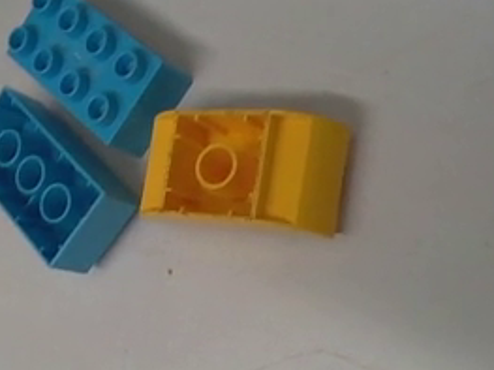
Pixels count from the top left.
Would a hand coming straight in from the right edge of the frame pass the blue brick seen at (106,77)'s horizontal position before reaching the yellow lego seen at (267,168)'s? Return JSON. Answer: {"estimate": "no"}
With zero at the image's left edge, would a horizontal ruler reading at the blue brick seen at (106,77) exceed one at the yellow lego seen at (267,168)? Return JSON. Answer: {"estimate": "no"}
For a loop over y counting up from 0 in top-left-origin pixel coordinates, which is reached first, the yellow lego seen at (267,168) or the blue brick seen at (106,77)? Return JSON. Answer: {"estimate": "the blue brick"}
